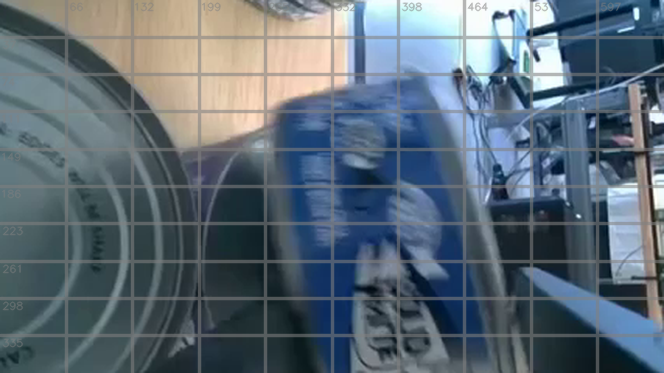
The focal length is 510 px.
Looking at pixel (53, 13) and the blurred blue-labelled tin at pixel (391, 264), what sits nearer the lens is the blurred blue-labelled tin at pixel (391, 264).
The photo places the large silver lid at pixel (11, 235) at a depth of 0.091m.
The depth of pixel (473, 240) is 0.086m.
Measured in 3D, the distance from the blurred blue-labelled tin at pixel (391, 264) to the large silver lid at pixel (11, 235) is 0.065m.
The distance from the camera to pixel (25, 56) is 0.096m.
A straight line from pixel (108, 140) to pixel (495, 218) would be 2.602m long.
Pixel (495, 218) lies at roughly 2.545m from the camera.
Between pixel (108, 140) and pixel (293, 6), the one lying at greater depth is pixel (293, 6).
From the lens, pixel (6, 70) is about 0.094m away.
